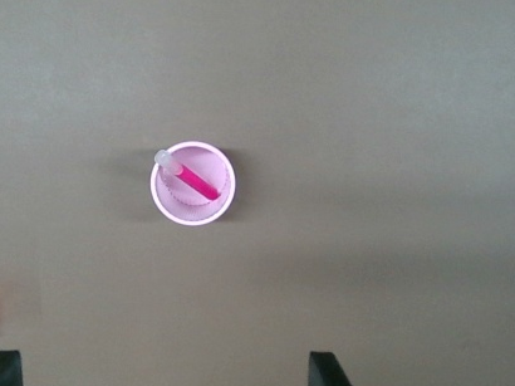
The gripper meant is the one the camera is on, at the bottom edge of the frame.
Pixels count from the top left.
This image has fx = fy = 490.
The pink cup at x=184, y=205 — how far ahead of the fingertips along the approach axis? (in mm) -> around 435 millimetres
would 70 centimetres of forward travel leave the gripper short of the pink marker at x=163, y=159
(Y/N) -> N
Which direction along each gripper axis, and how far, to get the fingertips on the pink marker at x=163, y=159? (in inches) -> left by 1.0 inches, then up by 2.9 inches, then forward by 14.1 inches
